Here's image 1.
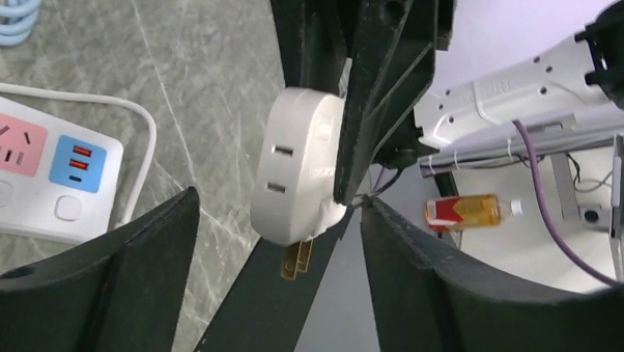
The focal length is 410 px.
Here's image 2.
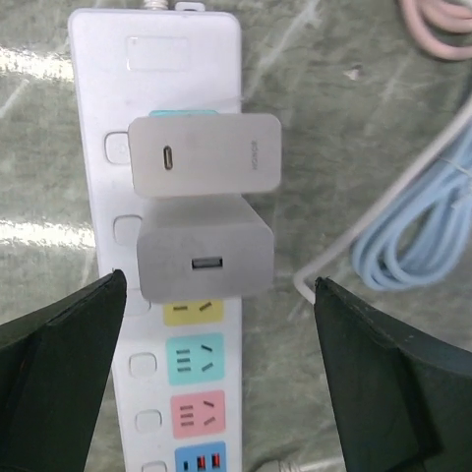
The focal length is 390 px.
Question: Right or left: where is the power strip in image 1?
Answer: left

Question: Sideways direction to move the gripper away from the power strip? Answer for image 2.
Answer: right

